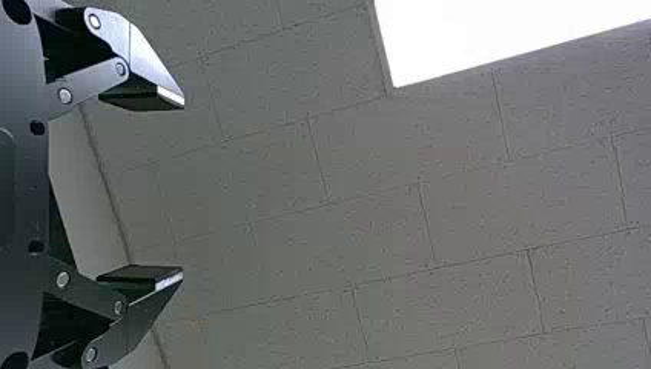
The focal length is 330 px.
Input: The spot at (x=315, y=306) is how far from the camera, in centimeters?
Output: around 117.8 cm
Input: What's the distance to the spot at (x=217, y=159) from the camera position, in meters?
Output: around 1.149 m
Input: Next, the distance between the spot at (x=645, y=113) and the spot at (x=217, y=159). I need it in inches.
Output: around 53.0 in
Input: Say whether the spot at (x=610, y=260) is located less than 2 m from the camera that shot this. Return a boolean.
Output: true
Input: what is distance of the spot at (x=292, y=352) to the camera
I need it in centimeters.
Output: around 121.1 cm
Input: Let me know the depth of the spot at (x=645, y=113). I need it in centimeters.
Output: around 98.2 cm
